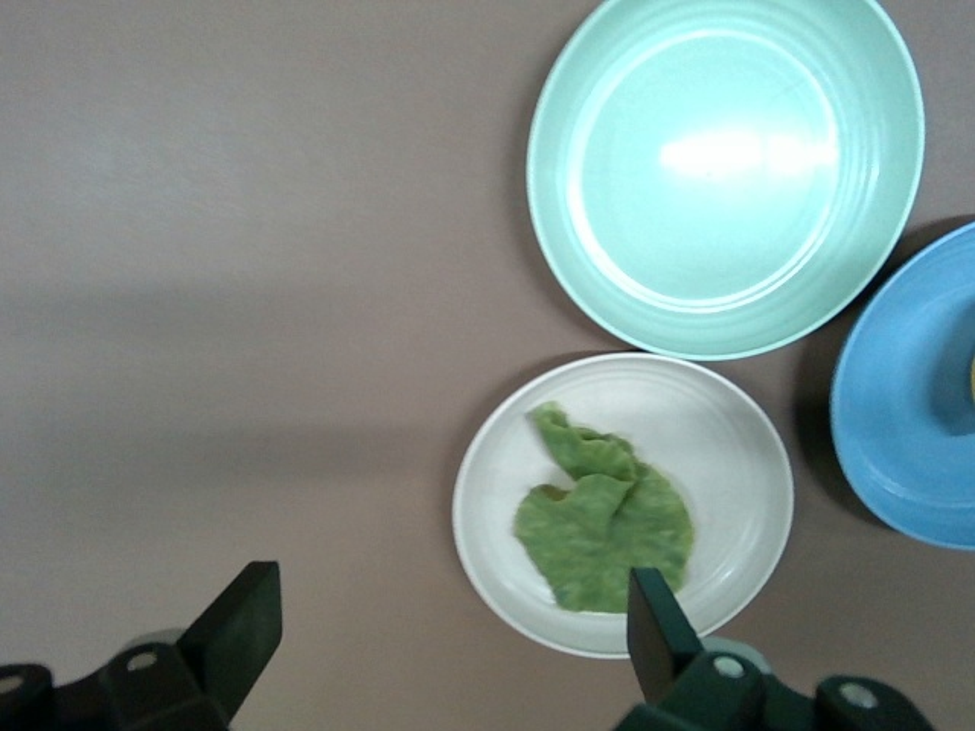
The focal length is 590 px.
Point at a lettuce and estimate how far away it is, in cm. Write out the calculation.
Pixel: (600, 524)
Edge pixels: (525, 501), (691, 529)
Size in the image = √((691 − 525)² + (529 − 501)²) = 168 px
Actual size ≈ 10.4 cm
Distance = focal length × actual size ÷ size in the image = 590 × 10.4 ÷ 168 = 36.5 cm
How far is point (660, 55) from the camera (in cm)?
30.1
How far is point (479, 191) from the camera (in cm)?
32.8
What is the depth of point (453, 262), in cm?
33.8
